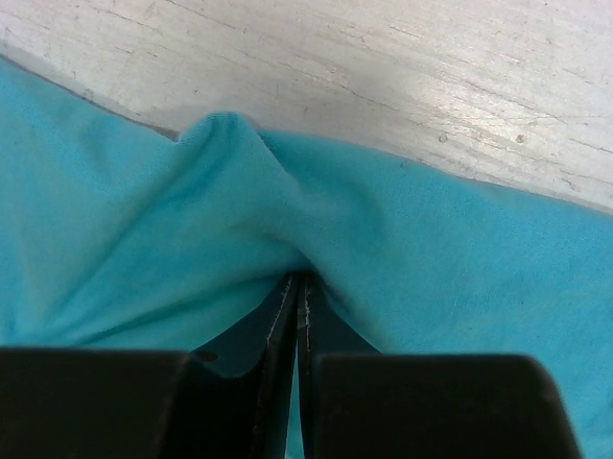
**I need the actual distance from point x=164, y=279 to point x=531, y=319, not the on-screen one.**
about 13.0 cm

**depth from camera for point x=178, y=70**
about 13.6 cm

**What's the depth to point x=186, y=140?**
about 13.2 cm

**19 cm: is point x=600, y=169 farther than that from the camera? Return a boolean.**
false

